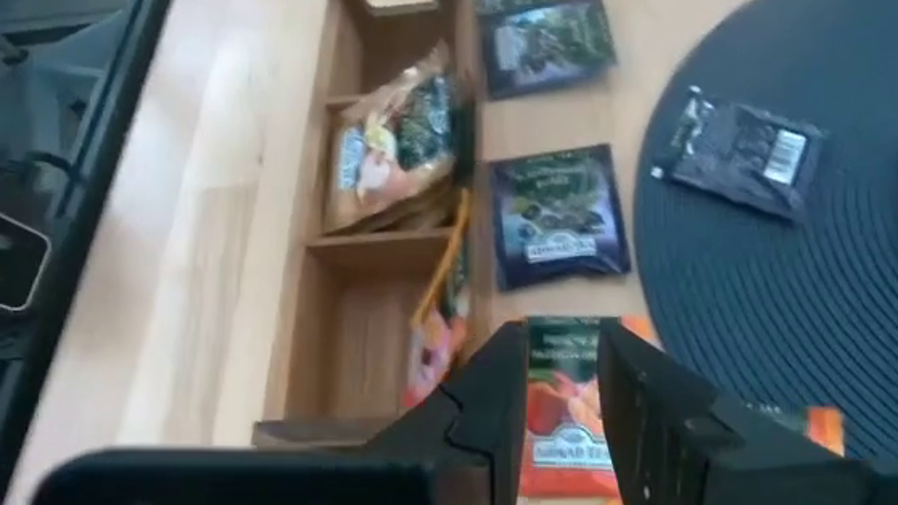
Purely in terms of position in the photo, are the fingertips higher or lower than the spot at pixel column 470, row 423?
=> In the photo, the fingertips appear higher than the spot at pixel column 470, row 423.
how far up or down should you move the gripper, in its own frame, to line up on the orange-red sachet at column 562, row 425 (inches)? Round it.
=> The gripper should go 3 inches down.
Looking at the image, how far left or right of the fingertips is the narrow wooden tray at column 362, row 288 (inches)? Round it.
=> Should be 3 inches left.
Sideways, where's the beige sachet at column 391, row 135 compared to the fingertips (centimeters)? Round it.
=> About 6 centimeters left.
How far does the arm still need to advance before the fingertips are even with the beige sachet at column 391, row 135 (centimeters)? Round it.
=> 13 centimeters from the fingertips.
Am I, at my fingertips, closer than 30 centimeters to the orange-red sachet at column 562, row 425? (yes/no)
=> yes
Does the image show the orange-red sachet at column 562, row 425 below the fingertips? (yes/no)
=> Yes.
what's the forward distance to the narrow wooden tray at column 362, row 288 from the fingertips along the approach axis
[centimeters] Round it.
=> I'd say 13 centimeters.
